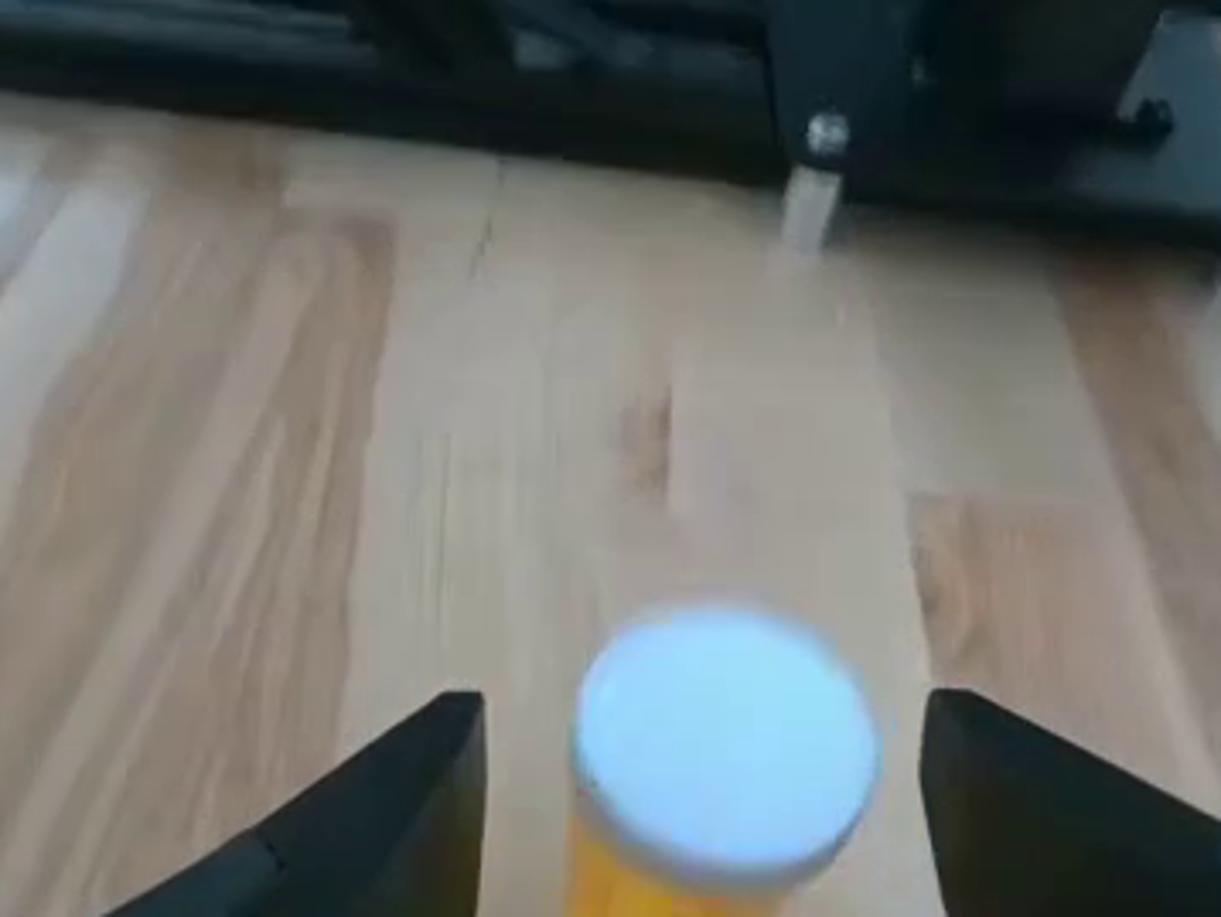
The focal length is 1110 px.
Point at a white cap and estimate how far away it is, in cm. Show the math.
Position in the image: (724, 751)
Endpoints: (574, 746), (878, 746)
Size in pixels = 878 - 574 = 304 px
True size: about 2.6 cm
Depth = focal length * true size / size in pixels = 1110 * 2.6 / 304 = 9.5 cm
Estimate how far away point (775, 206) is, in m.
0.268
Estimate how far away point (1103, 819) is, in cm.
7.3
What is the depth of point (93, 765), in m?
0.153
